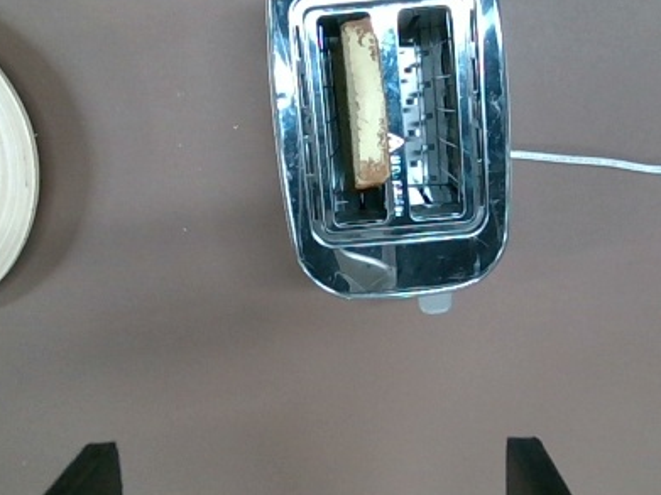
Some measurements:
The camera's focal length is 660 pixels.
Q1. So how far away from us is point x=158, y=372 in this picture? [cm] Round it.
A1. 66

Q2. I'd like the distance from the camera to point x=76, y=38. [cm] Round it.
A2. 60

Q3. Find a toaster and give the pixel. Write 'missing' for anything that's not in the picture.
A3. x=387, y=108

